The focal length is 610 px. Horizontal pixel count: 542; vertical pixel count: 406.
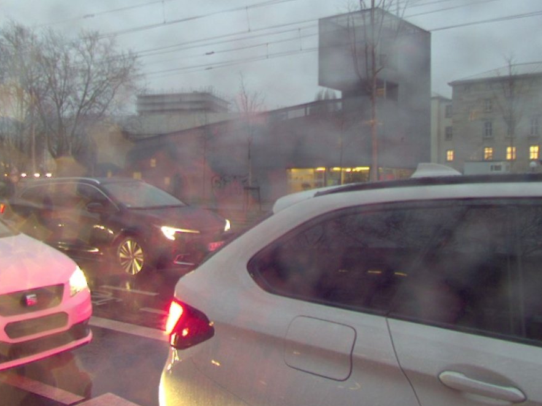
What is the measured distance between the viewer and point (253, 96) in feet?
85.3

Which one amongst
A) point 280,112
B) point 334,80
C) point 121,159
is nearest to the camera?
point 334,80

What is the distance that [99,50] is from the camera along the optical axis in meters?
76.6

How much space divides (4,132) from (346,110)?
1780 inches

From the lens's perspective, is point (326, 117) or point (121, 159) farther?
point (121, 159)

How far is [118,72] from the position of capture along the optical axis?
75525mm

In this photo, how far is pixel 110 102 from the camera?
74923mm

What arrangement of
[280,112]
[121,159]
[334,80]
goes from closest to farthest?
[334,80] < [280,112] < [121,159]

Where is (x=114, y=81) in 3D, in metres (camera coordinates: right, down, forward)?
(-19.39, -14.63, 73.68)

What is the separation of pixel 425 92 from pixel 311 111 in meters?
9.99

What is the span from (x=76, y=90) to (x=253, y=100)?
50496 millimetres

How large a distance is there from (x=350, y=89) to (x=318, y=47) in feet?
14.8

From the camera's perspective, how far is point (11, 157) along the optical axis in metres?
58.3

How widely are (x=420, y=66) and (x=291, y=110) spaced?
35.4ft

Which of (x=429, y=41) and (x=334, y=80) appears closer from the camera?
(x=334, y=80)

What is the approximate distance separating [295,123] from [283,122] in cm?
108

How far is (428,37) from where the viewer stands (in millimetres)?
50314

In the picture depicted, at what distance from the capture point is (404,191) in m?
2.15

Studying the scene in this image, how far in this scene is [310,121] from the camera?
152 feet

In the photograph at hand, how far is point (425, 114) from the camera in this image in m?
49.8

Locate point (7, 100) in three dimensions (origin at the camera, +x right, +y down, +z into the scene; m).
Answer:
(-27.57, -10.43, 61.09)

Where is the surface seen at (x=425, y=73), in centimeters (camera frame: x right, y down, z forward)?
(1204, -995, 4974)

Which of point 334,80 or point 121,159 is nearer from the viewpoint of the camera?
point 334,80
